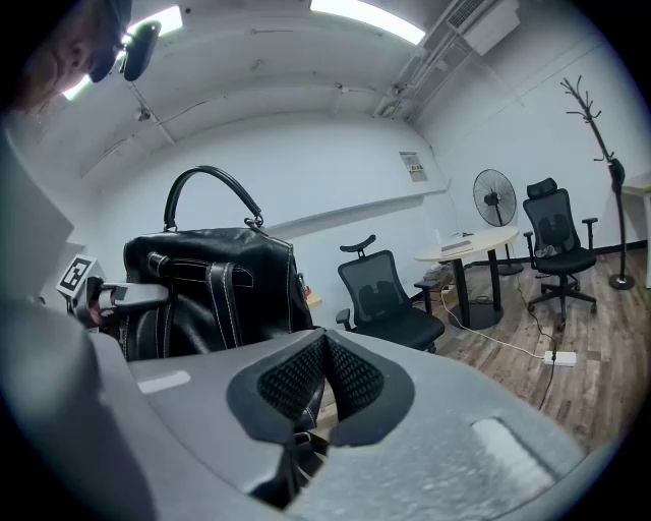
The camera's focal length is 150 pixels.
Input: Given the surface at (307, 255) and the surface at (377, 273), return the one farther from the camera. Use a full sentence.
Output: From the camera's viewpoint, the farther of the surface at (307, 255) and the surface at (377, 273) is the surface at (307, 255).
Input: Quick check: how far is the surface at (307, 255) from the surface at (280, 126)? Use a full sentence.
Output: The estimated distance from the surface at (280, 126) to the surface at (307, 255) is 5.4 ft.
Input: Which sits further from the lens, the surface at (360, 184) or the surface at (428, 180)? Use a full sentence.
Output: As for the surface at (428, 180) and the surface at (360, 184), the farther away is the surface at (428, 180).
Input: If I drew a straight line from the surface at (449, 209) to the surface at (387, 171), how long would it be? Use a full sentence.
Output: Going straight from the surface at (449, 209) to the surface at (387, 171) covers 4.5 ft.
Input: The surface at (387, 171) or the surface at (449, 209): which one is farther away from the camera? Use a full sentence.
Output: For the surface at (387, 171) versus the surface at (449, 209), the deeper object is the surface at (449, 209).
